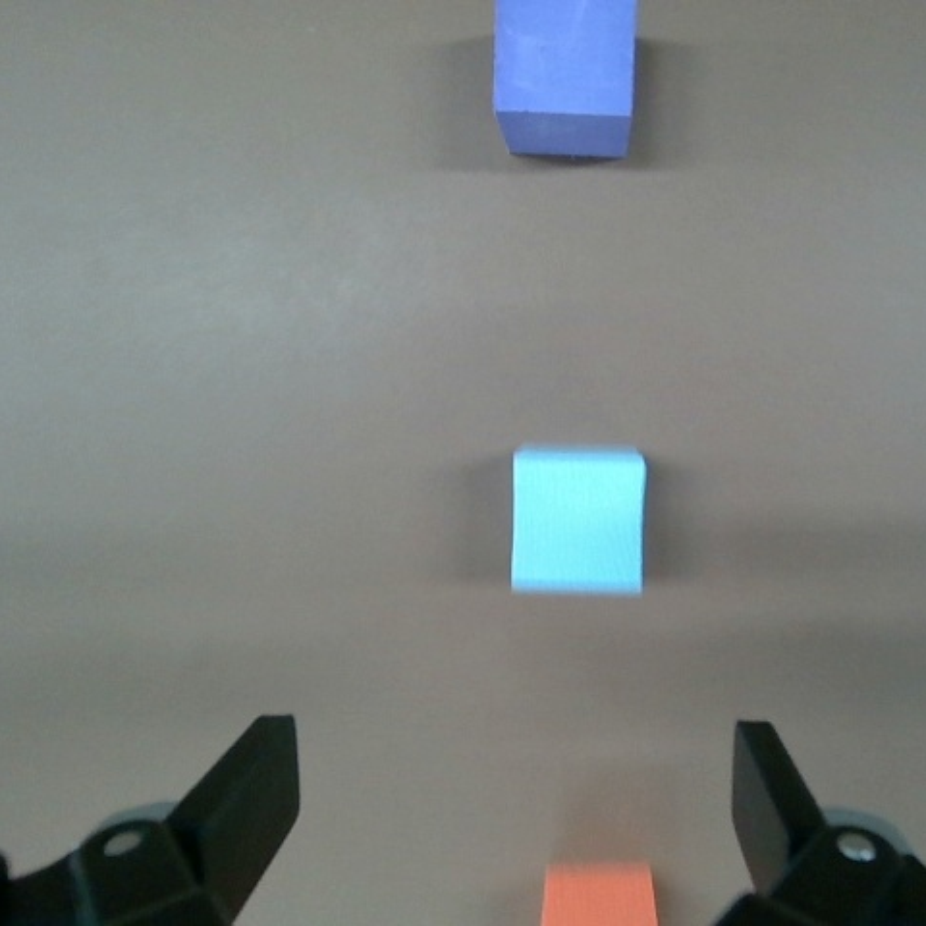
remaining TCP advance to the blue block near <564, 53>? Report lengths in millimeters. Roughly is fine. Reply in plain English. The blue block near <564, 53>: 181 mm.
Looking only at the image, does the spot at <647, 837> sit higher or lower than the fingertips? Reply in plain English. The spot at <647, 837> is lower in the image.
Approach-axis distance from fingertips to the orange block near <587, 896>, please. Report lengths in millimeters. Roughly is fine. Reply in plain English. The orange block near <587, 896> is 220 mm ahead.
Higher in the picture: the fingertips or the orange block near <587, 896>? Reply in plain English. The fingertips are higher in the picture.
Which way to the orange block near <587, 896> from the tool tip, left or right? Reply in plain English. Right, no doubt.
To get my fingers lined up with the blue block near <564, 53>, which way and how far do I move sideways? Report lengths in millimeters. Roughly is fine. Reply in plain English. 9 mm to the right, more or less.
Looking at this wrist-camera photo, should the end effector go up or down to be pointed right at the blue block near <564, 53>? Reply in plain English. Up from the camera's view.
